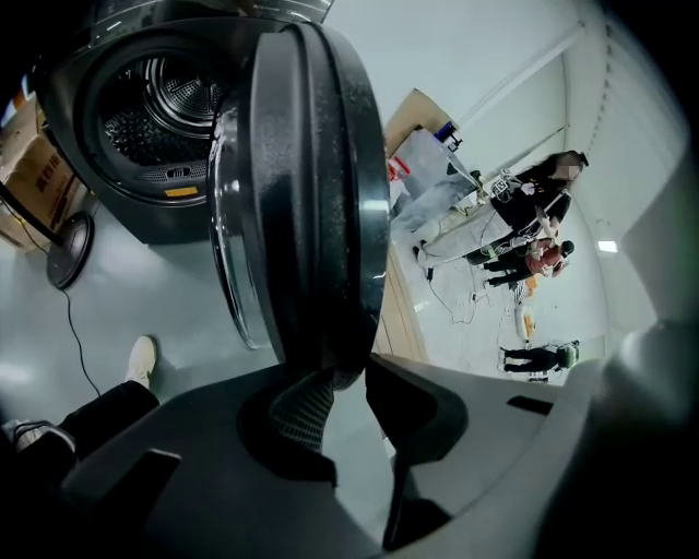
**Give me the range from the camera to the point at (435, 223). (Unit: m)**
1.97 m.

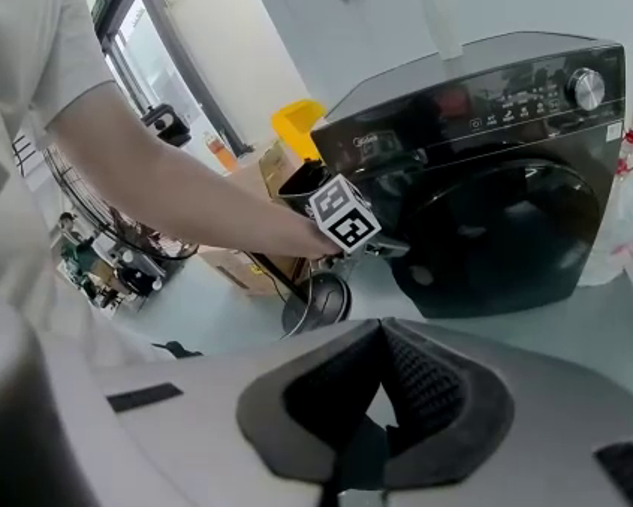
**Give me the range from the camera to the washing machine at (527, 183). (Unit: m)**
0.27 m.

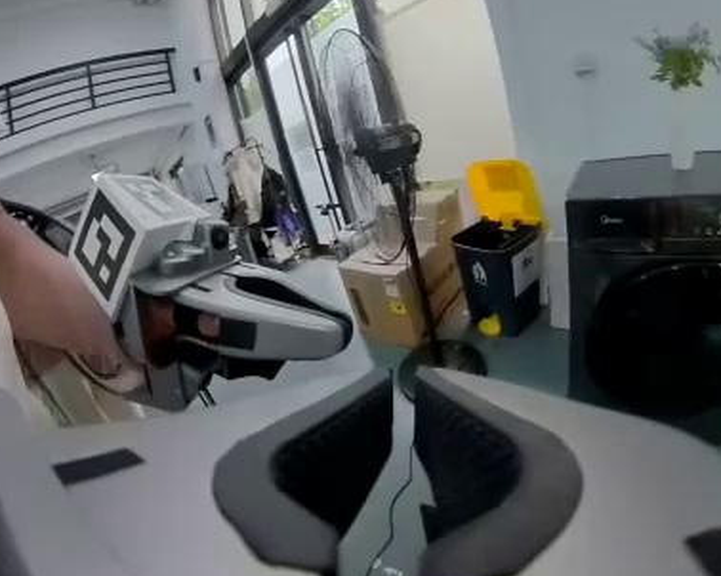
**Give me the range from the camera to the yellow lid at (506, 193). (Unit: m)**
1.28 m.

